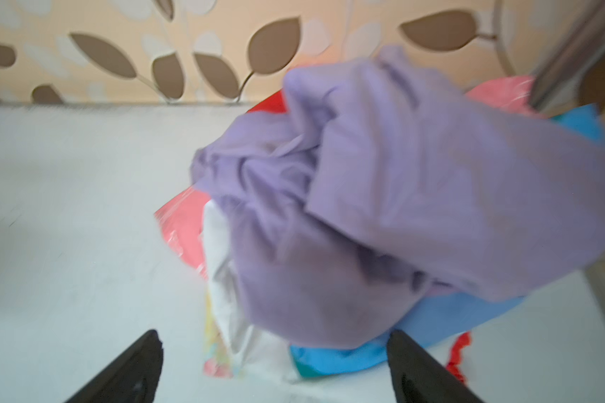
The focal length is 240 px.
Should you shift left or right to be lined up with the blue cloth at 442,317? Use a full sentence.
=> From the hand's current position, the blue cloth at 442,317 is to the right.
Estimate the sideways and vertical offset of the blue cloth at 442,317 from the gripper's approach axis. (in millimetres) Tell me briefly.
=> You'd move 133 mm right and 68 mm down.
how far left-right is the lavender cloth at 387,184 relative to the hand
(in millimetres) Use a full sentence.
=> For the fingers to line up with the lavender cloth at 387,184, the hand should shift 90 mm right.
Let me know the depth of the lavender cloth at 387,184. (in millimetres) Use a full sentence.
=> Measured from the camera, the lavender cloth at 387,184 is 183 mm away.
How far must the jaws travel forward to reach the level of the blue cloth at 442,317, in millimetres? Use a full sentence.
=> The blue cloth at 442,317 lies ahead of the gripper tips, along the gripper axis, by 67 mm.
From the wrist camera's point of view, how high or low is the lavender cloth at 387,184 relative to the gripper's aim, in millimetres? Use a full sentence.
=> Viewed through the wrist-mounted camera, the lavender cloth at 387,184 is displaced vertically from the gripper's boresight by 20 mm up.
